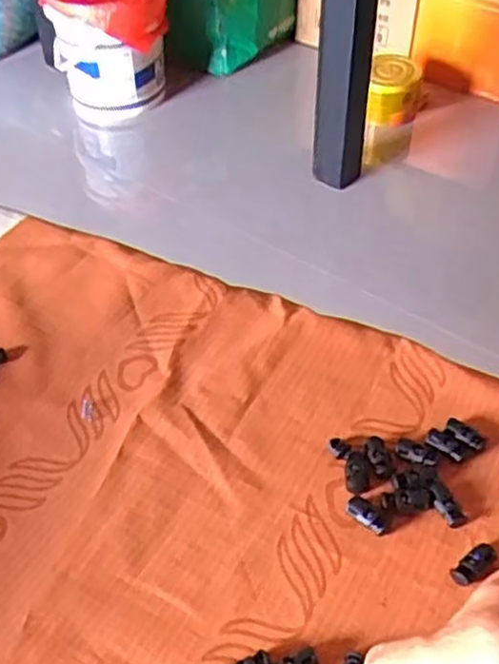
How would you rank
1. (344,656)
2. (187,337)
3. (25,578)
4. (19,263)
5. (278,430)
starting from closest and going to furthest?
(344,656), (25,578), (278,430), (187,337), (19,263)

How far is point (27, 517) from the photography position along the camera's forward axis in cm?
45.1

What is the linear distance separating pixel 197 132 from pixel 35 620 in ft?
4.85

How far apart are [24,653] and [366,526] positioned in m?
0.21

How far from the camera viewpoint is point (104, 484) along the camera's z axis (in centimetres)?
46.3

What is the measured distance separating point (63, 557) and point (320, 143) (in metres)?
1.20

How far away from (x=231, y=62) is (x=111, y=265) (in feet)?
4.38

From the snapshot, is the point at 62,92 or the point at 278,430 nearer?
the point at 278,430

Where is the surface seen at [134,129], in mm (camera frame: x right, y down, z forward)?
(-265, -462, 1728)

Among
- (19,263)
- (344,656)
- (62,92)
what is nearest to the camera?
(344,656)

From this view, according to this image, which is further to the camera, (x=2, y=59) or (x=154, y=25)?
(x=2, y=59)

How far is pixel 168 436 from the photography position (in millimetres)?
490

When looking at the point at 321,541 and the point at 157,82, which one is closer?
the point at 321,541

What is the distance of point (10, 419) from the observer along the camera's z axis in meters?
0.51

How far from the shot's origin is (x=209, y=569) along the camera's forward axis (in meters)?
0.42

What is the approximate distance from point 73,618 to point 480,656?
0.25m

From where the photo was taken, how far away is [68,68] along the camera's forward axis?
5.501 feet

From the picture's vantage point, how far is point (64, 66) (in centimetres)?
168.4

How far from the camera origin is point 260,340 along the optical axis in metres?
0.55

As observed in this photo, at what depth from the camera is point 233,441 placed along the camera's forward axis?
1.605 feet

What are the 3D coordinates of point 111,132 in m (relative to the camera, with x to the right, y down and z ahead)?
(-0.320, -0.460, 1.740)

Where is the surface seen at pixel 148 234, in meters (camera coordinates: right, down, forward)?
(-0.281, -0.267, 2.058)

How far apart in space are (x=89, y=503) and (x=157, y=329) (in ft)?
0.52
